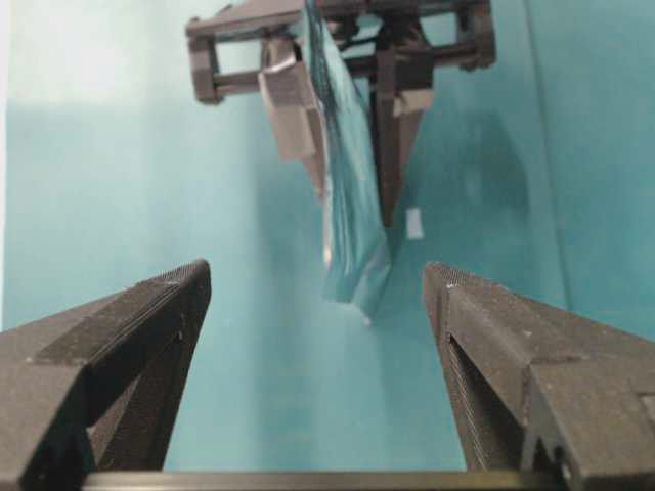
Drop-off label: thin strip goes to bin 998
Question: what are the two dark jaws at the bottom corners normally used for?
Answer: They're used for gripping and picking things up.

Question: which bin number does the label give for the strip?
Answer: The label says bin 998.

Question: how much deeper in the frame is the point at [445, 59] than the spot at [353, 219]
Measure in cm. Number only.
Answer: 8.5

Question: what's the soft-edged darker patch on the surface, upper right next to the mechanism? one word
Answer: Shadow

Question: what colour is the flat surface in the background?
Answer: It's teal.

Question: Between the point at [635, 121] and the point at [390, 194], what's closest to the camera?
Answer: point at [390, 194]

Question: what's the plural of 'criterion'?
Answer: criteria

